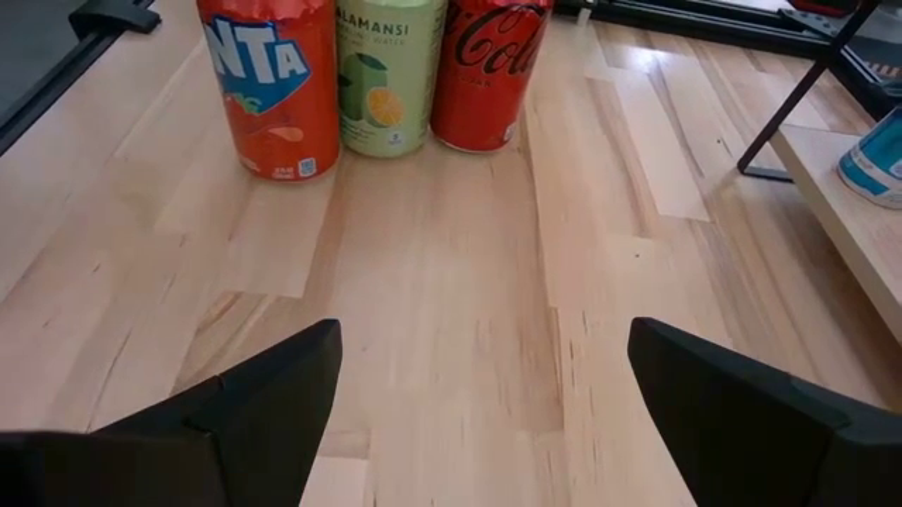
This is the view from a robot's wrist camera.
**Question:** To have a horizontal scan of the image reach the red Coca-Cola can @ 488,69 only after the orange Fanta can @ 271,82, should it begin at the right or left edge?
A: left
B: right
**Answer:** A

**Question:** Which way, right or left in the image, would the orange Fanta can @ 271,82 be shoved if the red Coca-Cola can @ 488,69 were pushed straight into it?
A: left
B: right
**Answer:** A

